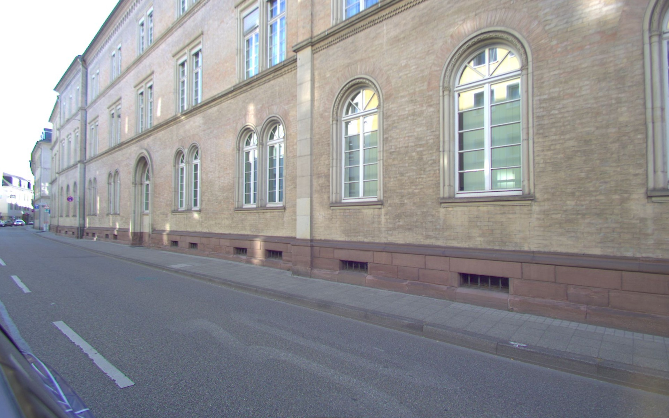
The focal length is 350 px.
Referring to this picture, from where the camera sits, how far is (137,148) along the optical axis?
63.0 ft

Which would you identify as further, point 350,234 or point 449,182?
point 350,234

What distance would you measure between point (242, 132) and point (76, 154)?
25.5 meters

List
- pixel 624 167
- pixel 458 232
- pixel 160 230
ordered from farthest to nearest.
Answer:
pixel 160 230, pixel 458 232, pixel 624 167

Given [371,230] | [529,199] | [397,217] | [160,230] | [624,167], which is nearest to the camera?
[624,167]

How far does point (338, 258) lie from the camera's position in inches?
318

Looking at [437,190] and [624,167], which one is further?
[437,190]

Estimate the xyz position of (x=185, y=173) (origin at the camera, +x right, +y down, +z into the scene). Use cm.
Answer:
(-614, -140, 1482)

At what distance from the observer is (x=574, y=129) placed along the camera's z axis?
5067mm

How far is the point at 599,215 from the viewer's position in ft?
15.9

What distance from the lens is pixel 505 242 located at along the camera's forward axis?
18.7 feet

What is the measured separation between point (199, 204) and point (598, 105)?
13303mm

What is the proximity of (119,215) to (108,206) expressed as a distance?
2.78m

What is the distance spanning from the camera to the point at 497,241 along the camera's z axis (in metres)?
5.78

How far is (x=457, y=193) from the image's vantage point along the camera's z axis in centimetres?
646

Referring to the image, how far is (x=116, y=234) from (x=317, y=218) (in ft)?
58.6

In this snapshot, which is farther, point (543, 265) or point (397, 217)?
point (397, 217)

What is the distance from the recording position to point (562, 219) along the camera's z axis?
515cm

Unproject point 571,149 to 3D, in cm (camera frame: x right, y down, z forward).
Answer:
(356, -84, 510)

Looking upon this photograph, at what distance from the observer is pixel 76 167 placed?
28.4m

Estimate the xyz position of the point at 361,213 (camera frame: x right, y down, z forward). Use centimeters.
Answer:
(73, 11, 776)

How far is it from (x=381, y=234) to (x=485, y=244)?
213 cm

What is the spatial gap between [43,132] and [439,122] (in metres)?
70.6
